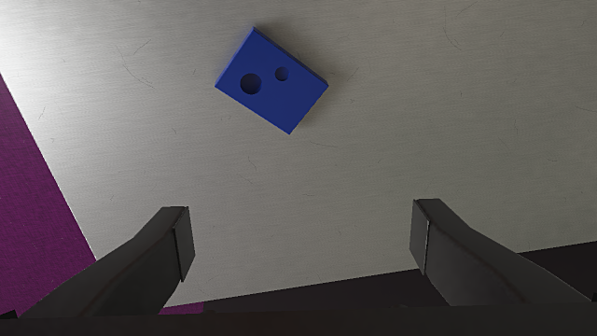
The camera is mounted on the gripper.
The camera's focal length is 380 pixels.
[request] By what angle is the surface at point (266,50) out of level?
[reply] Approx. 0°
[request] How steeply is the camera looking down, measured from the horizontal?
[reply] Approx. 58°
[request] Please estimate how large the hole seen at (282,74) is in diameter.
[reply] Approx. 1.0 cm
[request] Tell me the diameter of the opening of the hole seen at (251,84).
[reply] Approx. 1.5 cm
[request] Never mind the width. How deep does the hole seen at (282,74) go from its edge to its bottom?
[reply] Approx. 0.3 cm
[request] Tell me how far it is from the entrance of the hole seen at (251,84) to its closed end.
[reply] Approx. 0.8 cm
